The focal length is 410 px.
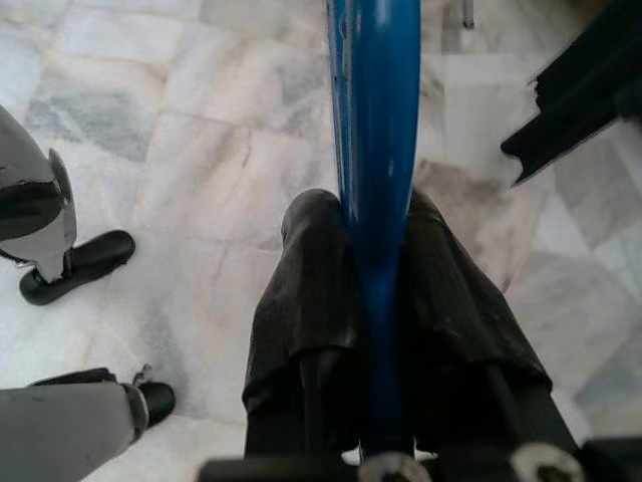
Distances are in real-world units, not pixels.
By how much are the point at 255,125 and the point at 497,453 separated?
2.812 feet

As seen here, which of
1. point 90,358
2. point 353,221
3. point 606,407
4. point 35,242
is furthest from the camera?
point 606,407

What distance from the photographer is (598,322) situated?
34.55 inches

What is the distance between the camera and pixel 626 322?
0.890 meters

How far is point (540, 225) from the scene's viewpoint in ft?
3.031

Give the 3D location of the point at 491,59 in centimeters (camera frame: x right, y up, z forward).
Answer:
(45.7, 47.2, 108.0)

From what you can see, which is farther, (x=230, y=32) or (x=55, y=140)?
(x=230, y=32)

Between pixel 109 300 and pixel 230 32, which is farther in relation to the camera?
pixel 230 32

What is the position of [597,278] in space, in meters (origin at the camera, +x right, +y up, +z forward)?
(0.623, -0.095, 0.908)

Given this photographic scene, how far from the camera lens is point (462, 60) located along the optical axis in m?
1.056

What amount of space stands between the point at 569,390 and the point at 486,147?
1.832 ft

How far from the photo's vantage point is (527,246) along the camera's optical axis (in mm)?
900

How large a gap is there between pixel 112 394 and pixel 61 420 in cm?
7.8

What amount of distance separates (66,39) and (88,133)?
0.775 ft

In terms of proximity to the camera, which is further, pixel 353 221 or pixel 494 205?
pixel 494 205

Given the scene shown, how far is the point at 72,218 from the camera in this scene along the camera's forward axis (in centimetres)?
44.1

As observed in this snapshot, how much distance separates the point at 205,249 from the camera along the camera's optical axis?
2.430 feet

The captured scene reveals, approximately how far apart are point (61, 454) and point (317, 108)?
78.5 centimetres

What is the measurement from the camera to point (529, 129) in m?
0.800

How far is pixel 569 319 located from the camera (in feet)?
2.843

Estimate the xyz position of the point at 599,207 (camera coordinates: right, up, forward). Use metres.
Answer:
(0.673, 0.070, 0.974)

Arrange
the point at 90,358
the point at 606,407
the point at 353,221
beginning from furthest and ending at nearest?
the point at 606,407, the point at 90,358, the point at 353,221

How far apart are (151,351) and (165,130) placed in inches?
16.92
